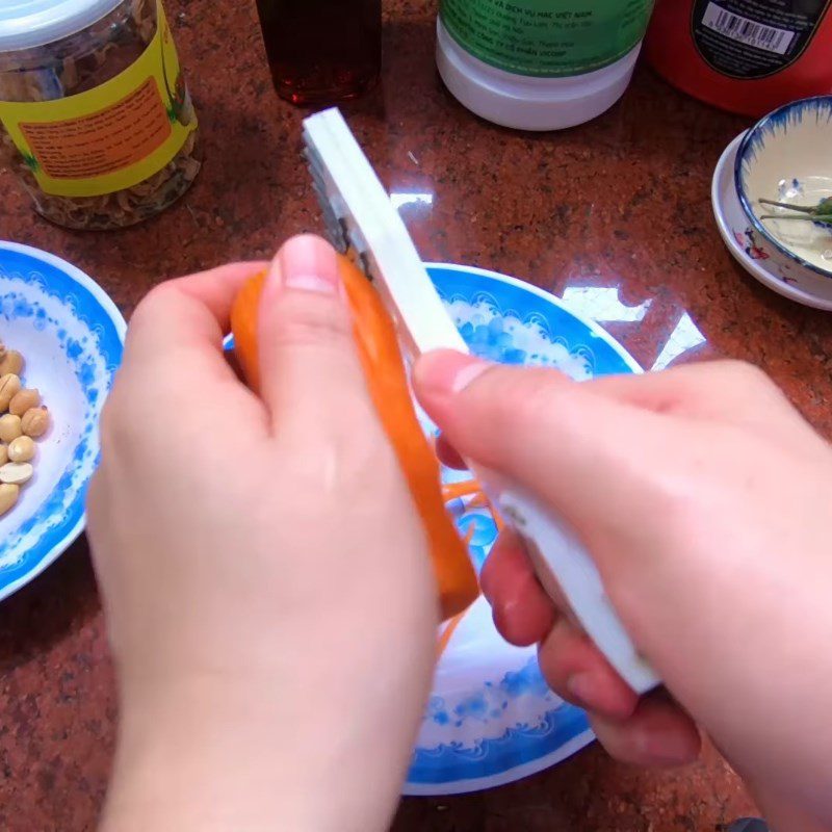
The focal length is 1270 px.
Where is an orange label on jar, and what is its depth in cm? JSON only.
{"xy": [102, 136], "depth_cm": 48.5}
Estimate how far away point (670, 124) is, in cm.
59.4
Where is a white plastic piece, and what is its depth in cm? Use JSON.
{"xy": [437, 330], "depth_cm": 39.3}
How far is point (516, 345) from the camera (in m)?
0.52
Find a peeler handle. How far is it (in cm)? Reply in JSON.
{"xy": [570, 578], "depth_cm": 36.4}
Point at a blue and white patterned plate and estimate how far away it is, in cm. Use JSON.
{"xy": [475, 664], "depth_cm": 46.1}
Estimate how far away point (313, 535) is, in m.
0.34
